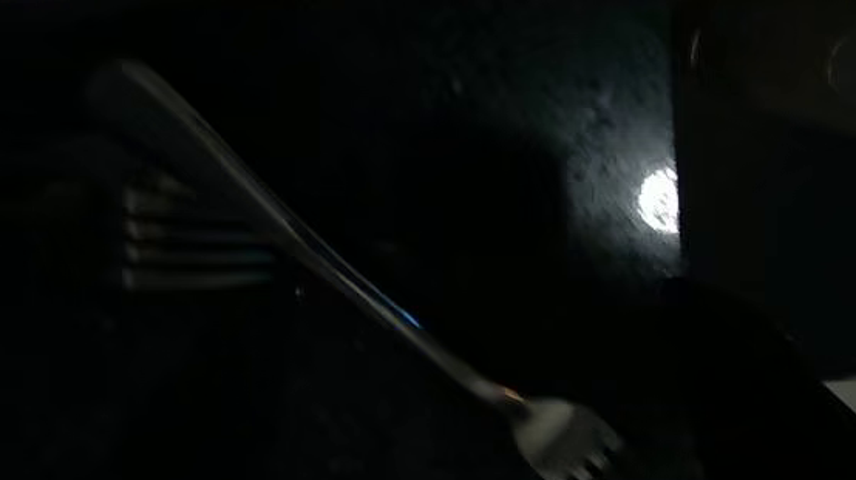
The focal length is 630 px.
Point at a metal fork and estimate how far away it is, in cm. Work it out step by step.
Location: (564, 440)
Edges: (106, 68), (600, 471)
Span in the image = √((600 − 106)² + (471 − 68)²) = 638 px
True span ≈ 16.2 cm
Distance = focal length × true span / span in the image = 630 × 16.2 / 638 = 16.0 cm
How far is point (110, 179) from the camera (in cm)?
12.7
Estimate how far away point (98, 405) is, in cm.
15.4
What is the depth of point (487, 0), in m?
0.143
